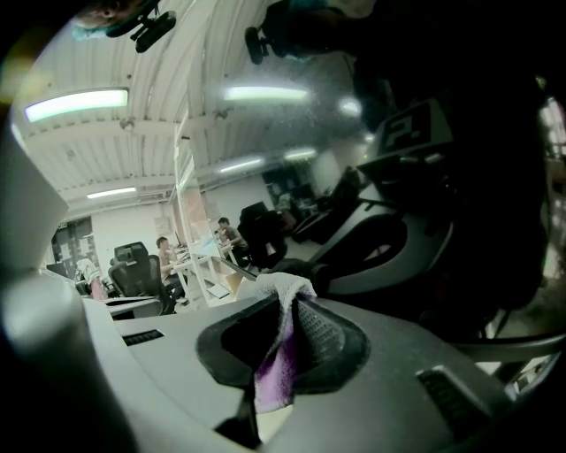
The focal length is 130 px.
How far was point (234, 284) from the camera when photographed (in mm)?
667

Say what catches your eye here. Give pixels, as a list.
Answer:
- cloth (282, 292)
- screen (424, 178)
